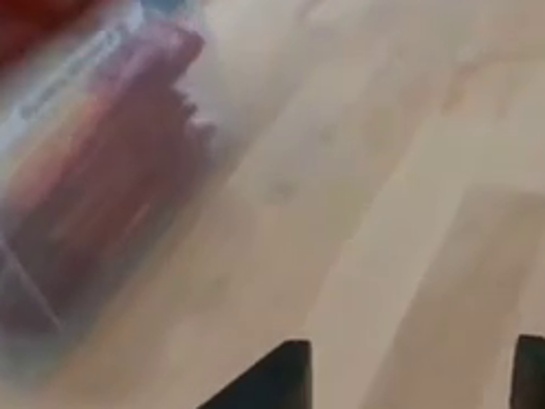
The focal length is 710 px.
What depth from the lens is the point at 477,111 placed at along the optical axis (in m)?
0.420

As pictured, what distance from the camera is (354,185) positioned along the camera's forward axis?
405 millimetres

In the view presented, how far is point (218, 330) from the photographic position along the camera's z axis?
35.9 centimetres

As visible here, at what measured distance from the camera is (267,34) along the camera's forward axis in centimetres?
54.5

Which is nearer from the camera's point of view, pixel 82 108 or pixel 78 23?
pixel 78 23

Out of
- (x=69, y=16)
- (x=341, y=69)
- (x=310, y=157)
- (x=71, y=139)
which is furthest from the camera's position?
(x=341, y=69)

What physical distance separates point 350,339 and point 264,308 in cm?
5.1

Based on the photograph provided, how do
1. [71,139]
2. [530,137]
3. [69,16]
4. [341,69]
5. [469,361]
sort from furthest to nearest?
[341,69] > [530,137] > [71,139] > [469,361] > [69,16]

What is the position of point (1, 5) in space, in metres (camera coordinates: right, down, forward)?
(-0.072, -0.053, 0.204)

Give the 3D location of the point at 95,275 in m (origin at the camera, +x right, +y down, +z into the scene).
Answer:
(-0.091, 0.038, 0.382)

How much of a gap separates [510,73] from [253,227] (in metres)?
0.187

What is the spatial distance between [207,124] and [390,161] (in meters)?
0.112

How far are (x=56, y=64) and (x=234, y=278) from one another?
0.445ft

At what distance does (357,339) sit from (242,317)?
0.062m

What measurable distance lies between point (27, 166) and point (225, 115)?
0.507 ft

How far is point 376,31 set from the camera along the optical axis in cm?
50.8

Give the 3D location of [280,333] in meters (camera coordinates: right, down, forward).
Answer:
(0.004, 0.063, 0.347)

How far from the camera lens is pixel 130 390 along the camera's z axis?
35.0 centimetres

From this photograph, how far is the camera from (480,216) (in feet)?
1.188

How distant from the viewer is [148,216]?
0.409m

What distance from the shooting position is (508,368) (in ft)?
0.973

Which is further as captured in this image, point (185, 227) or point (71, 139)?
point (185, 227)
